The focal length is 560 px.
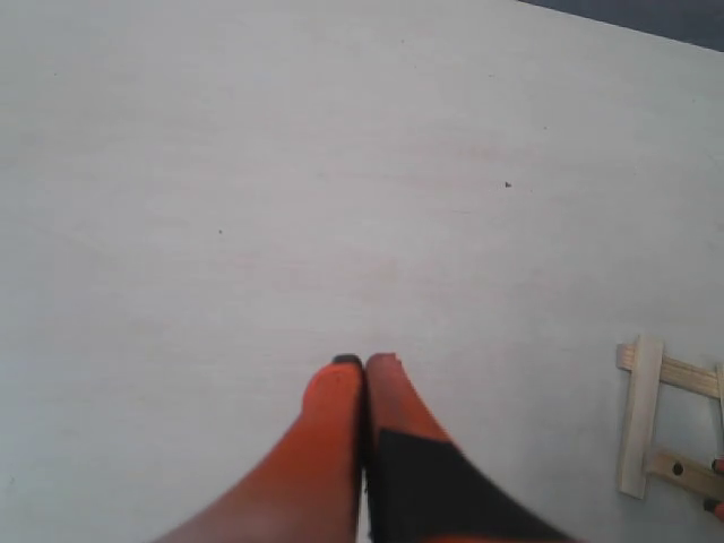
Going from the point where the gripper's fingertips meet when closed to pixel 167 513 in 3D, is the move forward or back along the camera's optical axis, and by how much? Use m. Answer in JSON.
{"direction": "forward", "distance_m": 0.171}

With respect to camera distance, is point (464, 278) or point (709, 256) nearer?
point (464, 278)

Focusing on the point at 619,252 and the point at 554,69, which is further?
the point at 554,69

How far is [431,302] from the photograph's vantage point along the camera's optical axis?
1.249 feet

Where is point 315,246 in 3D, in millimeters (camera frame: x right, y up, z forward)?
(-30, 0, 369)

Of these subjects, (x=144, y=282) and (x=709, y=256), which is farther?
(x=709, y=256)

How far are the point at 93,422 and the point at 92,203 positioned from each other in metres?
0.127

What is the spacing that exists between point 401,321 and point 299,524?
0.310m

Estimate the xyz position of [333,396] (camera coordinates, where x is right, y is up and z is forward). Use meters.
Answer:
(-0.005, -0.026, 0.095)

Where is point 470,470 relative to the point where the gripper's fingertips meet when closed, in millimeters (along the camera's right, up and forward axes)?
(13, 1, -44)

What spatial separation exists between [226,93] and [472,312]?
230 mm

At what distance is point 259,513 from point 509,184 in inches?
15.95

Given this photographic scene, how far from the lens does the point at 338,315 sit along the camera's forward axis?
357mm

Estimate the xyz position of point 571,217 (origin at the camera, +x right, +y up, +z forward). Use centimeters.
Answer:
(16.9, 2.3, 44.6)

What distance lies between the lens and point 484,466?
35.1 centimetres

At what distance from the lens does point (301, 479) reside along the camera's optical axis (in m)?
0.072

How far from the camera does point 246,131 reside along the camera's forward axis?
1.262 feet

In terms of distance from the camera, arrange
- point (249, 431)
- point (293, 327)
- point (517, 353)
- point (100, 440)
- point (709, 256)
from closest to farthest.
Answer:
1. point (100, 440)
2. point (249, 431)
3. point (293, 327)
4. point (517, 353)
5. point (709, 256)

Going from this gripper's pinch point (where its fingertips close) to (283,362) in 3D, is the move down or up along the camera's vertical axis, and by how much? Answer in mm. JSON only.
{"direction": "down", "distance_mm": 38}

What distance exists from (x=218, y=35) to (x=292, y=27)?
0.189 ft

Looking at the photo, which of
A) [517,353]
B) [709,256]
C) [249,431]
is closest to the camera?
[249,431]

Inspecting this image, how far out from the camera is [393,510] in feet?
0.214

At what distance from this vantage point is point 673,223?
47.7 cm

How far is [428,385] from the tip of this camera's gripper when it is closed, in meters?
0.249

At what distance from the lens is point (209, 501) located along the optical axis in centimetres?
29.9

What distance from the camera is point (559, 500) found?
14.10 inches
